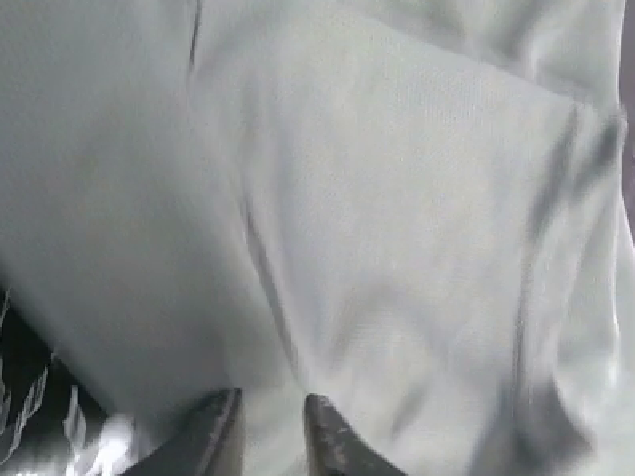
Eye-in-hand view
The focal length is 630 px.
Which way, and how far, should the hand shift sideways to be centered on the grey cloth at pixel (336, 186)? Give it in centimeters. 1.7 centimeters right to line up with the grey cloth at pixel (336, 186).
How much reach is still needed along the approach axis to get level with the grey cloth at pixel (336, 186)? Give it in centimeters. 5.8 centimeters.
